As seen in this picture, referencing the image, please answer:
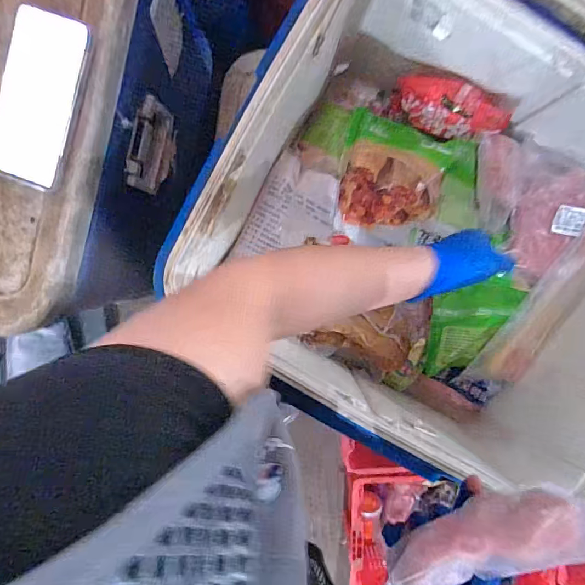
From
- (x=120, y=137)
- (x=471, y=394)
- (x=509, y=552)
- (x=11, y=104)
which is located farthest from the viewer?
(x=471, y=394)

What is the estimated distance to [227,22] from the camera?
84.1cm

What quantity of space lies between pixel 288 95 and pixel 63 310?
1.178 ft

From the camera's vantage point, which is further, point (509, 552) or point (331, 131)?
point (331, 131)

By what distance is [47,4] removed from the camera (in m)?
0.446

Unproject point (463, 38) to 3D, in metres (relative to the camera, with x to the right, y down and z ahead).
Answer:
(0.208, -0.308, 0.528)

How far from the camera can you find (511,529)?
369 millimetres

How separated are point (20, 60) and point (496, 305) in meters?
0.673

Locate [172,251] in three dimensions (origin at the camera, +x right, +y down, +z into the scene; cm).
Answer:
(-13.3, -4.5, 47.7)

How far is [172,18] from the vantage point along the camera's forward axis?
0.567m

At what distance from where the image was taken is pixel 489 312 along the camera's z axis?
0.655 meters

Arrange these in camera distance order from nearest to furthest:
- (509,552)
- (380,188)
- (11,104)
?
(509,552) → (11,104) → (380,188)

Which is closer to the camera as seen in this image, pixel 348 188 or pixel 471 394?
pixel 348 188

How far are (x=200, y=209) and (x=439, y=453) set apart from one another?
16.20 inches

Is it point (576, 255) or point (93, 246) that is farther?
point (576, 255)

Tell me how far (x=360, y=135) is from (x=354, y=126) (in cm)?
2.4

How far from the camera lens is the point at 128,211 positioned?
0.576 meters

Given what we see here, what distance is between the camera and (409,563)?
36.6 centimetres

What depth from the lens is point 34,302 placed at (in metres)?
0.457

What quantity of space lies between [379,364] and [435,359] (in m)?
0.095

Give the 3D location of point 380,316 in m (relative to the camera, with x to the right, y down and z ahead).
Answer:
(0.139, 0.039, 0.658)

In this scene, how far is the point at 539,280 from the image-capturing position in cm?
65.2

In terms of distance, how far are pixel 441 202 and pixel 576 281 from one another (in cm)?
25.9
